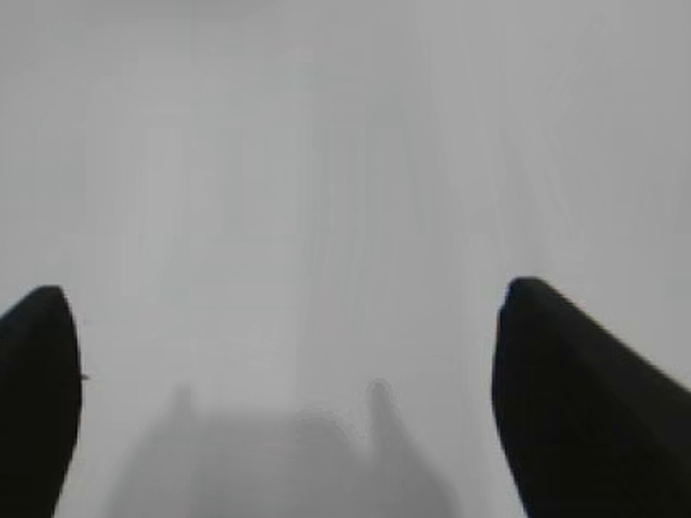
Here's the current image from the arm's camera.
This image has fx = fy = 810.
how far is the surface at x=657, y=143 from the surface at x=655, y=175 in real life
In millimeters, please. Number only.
17
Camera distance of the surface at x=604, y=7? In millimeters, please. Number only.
399
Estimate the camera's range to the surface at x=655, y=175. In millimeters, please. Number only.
350
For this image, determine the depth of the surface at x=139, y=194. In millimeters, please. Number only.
340
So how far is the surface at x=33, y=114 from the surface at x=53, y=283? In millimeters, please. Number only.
91
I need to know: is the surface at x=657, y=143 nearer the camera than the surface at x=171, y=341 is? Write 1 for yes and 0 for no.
0
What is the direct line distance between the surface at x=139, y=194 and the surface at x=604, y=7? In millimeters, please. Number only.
244
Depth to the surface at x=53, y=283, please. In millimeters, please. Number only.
319
